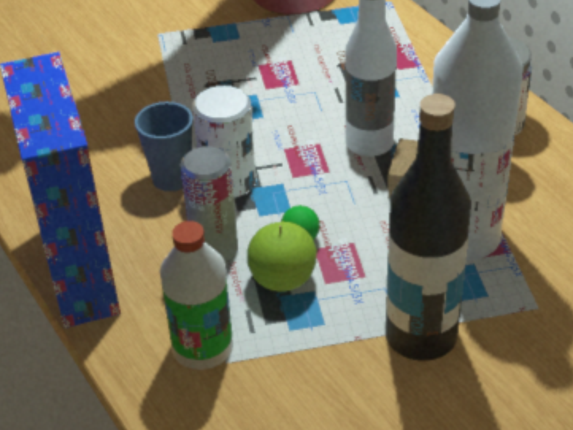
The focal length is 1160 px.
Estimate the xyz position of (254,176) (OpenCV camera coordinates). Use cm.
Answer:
(-3.8, -4.5, 137.9)

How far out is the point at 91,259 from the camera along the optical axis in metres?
1.181

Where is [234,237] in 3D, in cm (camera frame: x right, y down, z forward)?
(-5.8, 2.5, 128.1)

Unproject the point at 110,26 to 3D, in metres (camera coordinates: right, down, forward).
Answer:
(-0.249, -0.267, 1.648)

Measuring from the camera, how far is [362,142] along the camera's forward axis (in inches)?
55.44

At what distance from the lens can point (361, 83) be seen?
134.9cm

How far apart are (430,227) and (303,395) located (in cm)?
22.8

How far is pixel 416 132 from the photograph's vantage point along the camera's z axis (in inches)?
57.15

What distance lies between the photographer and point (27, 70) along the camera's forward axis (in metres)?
1.173

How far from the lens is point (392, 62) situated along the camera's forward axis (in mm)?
1341

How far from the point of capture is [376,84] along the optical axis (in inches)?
53.06

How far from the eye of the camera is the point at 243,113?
1299 millimetres

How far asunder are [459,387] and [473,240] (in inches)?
7.20

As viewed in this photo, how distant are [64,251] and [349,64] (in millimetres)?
406

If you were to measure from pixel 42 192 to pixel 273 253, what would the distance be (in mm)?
253

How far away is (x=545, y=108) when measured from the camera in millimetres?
1478
